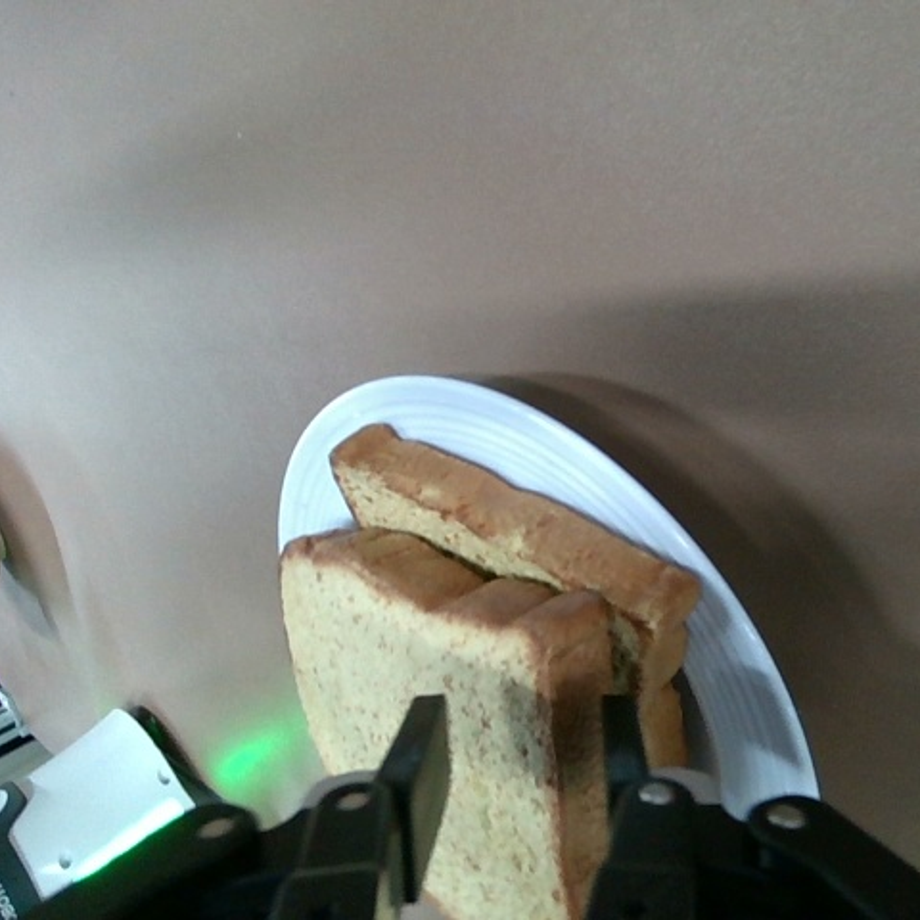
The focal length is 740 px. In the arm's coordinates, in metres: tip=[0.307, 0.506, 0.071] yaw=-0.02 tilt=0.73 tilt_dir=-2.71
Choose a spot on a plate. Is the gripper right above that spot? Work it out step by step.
Plate: at (744, 727)
Spot straight below the gripper: (525, 730)
Gap right in the picture ≈ 0.035 m
Gap up in the picture ≈ -0.005 m
Picture right, in the arm's axes = (cos(yaw), sin(yaw)) = (cos(-0.02), sin(-0.02)) = (1.000, -0.020)
Picture up, in the arm's axes = (-sin(yaw), cos(yaw)) = (0.020, 1.000)
Move = gap right × picture right + gap up × picture up = 0.035 × (1.000, -0.020) + (-0.005) × (0.020, 1.000) = (0.035, -0.006) m
New position = tip + move = (0.307, 0.506) + (0.035, -0.006) = (0.342, 0.500) m
Distance to move = √(0.035² + (-0.006)²) = 0.036 m
Lined up (within 0.02 m)? 0.036 ≥ 0.02, so no
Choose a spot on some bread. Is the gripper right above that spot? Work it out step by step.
Bread: at (390, 621)
Spot straight below the gripper: (525, 730)
Gap right in the picture ≈ -0.047 m
Gap up in the picture ≈ 0.008 m
Picture right, in the arm's axes = (cos(yaw), sin(yaw)) = (cos(-0.02), sin(-0.02)) = (1.000, -0.020)
Picture up, in the arm's axes = (-sin(yaw), cos(yaw)) = (0.020, 1.000)
Move = gap right × picture right + gap up × picture up = -0.047 × (1.000, -0.020) + 0.008 × (0.020, 1.000) = (-0.047, 0.009) m
New position = tip + move = (0.307, 0.506) + (-0.047, 0.009) = (0.260, 0.515) m
Distance to move = √((-0.047)² + 0.009²) = 0.048 m
Lined up (within 0.02 m)? 0.048 ≥ 0.02, so no
